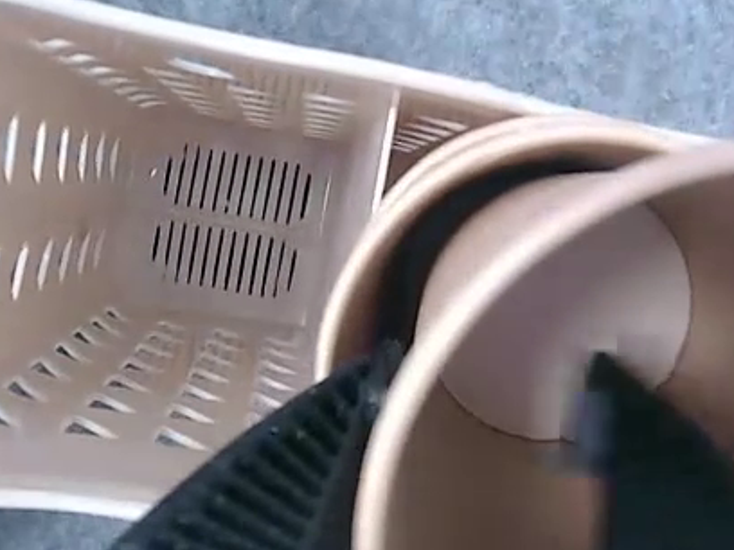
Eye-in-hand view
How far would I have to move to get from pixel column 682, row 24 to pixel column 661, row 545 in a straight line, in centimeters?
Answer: 25.5 centimeters
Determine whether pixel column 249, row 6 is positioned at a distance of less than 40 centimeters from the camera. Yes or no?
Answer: Yes
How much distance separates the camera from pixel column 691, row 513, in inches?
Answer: 3.6 inches
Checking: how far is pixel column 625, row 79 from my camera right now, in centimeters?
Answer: 29.2 centimeters
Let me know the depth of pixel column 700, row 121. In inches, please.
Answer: 11.7 inches
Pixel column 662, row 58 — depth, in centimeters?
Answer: 29.3 centimeters
